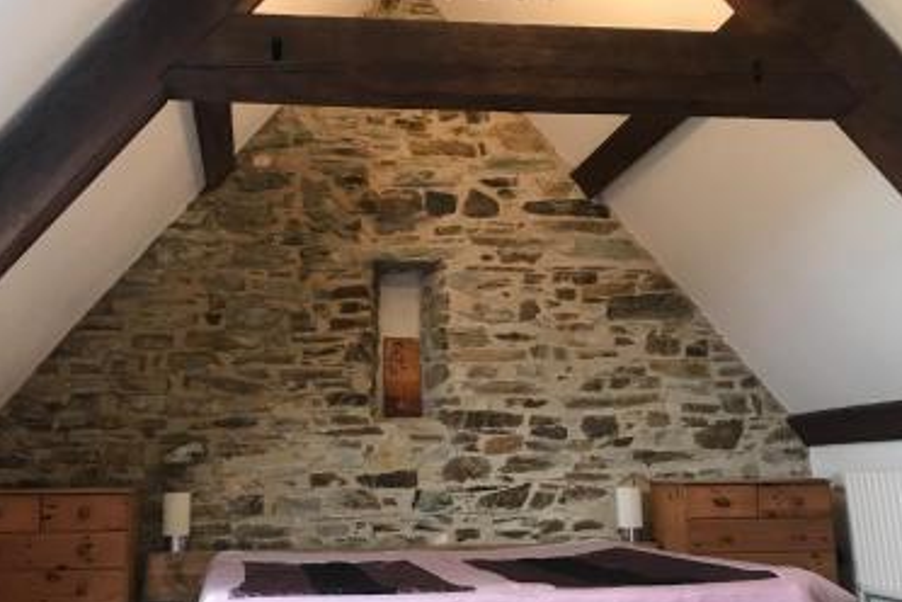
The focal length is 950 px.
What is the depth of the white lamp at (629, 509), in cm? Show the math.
Opposite edges: (629, 483), (630, 543)
Actual size ≈ 30.8 cm
Size in the image = √((630 − 629)² + (543 − 483)²) = 60 px
Distance = focal length × actual size / size in the image = 950 × 30.8 / 60 = 487.7 cm
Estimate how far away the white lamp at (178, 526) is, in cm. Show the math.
Opposite edges: (177, 492), (175, 553)
Actual size ≈ 29.7 cm
Size in the image = √((177 − 175)² + (553 − 492)²) = 61 px
Distance = focal length × actual size / size in the image = 950 × 29.7 / 61 = 462.5 cm
